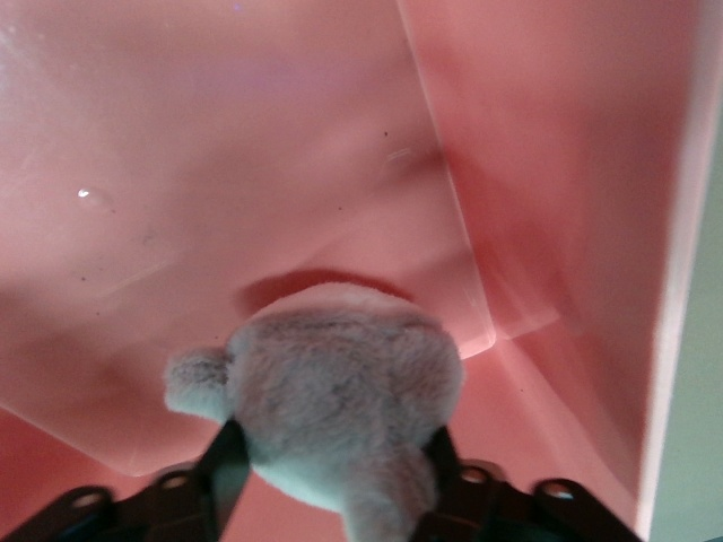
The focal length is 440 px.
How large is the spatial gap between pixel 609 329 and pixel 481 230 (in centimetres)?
7.0

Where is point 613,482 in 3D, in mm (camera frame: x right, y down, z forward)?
(72, 61, 125)

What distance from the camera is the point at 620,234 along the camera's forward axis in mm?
65

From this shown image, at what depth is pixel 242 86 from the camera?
12.5 cm

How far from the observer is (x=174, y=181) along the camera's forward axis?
140mm

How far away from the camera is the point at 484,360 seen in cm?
21.7

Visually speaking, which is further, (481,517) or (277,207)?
(277,207)

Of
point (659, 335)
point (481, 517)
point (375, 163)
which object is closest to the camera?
point (659, 335)

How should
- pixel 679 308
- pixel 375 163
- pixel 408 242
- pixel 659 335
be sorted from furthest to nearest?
pixel 679 308 → pixel 408 242 → pixel 375 163 → pixel 659 335

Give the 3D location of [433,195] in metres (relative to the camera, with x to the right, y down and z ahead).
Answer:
(0.025, -0.028, 0.158)

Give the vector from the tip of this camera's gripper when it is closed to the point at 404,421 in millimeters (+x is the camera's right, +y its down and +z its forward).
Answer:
(23, -15, -32)

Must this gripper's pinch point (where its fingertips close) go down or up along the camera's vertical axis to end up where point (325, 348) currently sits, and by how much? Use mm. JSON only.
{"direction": "up", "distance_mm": 36}

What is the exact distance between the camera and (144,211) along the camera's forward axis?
14.5cm

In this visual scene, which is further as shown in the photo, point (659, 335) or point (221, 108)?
point (221, 108)

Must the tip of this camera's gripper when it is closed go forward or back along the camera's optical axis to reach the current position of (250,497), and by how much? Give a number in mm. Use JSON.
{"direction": "forward", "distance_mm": 52}

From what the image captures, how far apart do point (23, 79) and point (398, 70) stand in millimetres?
102

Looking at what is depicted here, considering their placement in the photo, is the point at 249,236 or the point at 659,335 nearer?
the point at 659,335

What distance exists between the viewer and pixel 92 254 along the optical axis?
152mm

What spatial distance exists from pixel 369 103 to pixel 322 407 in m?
0.094

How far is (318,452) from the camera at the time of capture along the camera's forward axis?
0.131 meters

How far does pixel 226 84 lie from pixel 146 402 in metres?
0.155

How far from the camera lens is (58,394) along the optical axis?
194 millimetres

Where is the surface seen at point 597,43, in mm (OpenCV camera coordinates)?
(28, -28, 52)

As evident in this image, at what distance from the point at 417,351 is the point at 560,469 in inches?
3.40

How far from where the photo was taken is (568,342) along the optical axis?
11.3 centimetres

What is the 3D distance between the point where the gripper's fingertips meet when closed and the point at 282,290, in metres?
0.058

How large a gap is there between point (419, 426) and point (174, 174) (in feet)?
0.360
